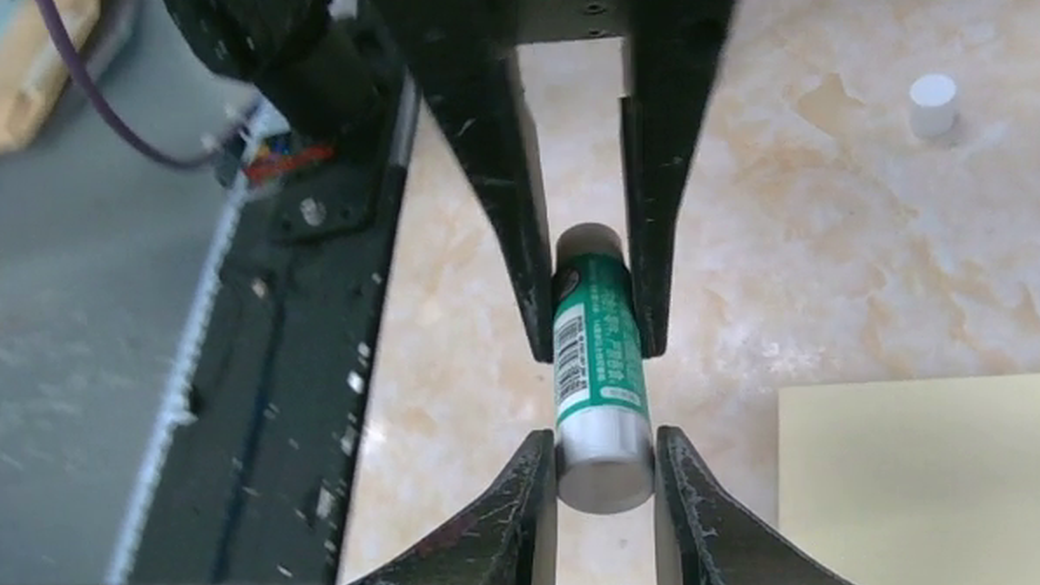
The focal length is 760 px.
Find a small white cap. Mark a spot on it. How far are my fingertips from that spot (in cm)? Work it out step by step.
Where the fingertips would meet: pixel (611, 445), depth ≈ 14.9 cm
Small white cap: pixel (936, 91), depth ≈ 33.6 cm
Ahead = object depth - fingertip depth = 33.6 - 14.9 = 18.7 cm
Right of the fingertips ≈ 14.1 cm
Down from the fingertips ≈ -13.3 cm
Straight-line distance = sqrt(ahead^2 + right^2 + down^2) = sqrt(18.7^2 + 14.1^2 + (-13.3)^2) = 26.9 cm
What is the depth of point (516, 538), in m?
0.090
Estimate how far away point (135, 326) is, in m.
0.453
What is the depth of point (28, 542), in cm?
39.7
